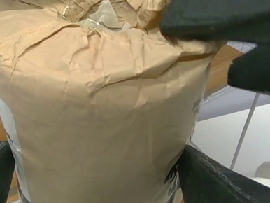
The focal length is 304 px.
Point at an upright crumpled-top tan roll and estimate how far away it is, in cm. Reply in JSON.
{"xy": [90, 84], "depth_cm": 9.6}
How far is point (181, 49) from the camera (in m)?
0.10
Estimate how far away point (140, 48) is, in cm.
10.2
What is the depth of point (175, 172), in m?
0.14
